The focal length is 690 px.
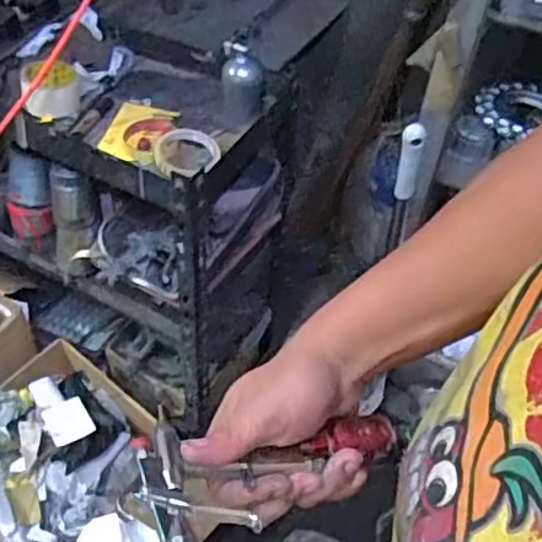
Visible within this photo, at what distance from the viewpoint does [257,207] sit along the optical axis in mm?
1185

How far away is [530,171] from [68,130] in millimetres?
763

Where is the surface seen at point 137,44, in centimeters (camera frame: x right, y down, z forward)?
(-24.3, -40.2, 122.1)

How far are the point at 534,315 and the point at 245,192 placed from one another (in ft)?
3.08

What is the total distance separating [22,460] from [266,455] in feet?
2.98

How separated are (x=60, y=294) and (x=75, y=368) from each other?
239mm

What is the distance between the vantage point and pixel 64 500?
1.15 meters

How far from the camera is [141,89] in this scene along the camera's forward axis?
1156 millimetres

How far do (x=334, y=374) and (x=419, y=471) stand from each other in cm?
10.3

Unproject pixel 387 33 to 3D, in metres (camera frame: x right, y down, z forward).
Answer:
(0.238, -0.504, 1.536)

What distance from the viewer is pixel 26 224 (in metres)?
1.22

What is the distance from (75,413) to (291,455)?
85.5 centimetres

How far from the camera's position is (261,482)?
0.41 meters

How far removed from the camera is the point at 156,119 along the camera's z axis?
107.1cm

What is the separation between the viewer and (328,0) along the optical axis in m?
1.51

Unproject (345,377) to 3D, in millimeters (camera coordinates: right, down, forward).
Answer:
(47, 71, 462)

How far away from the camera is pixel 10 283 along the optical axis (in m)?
1.42

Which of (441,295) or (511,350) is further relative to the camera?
(441,295)

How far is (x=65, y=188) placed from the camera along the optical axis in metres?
1.08
